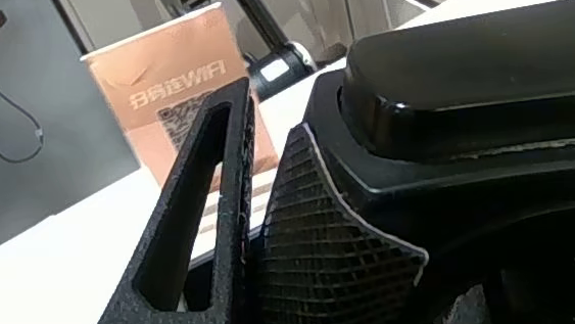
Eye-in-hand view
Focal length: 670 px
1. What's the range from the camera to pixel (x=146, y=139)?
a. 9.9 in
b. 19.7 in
b. 19.7 in
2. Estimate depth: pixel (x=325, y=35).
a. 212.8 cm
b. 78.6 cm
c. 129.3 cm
a. 212.8 cm
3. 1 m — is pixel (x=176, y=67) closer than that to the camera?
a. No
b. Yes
b. Yes
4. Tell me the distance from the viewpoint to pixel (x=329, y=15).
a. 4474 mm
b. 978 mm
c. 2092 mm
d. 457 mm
c. 2092 mm
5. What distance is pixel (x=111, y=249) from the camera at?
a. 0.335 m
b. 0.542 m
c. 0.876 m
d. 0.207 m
b. 0.542 m
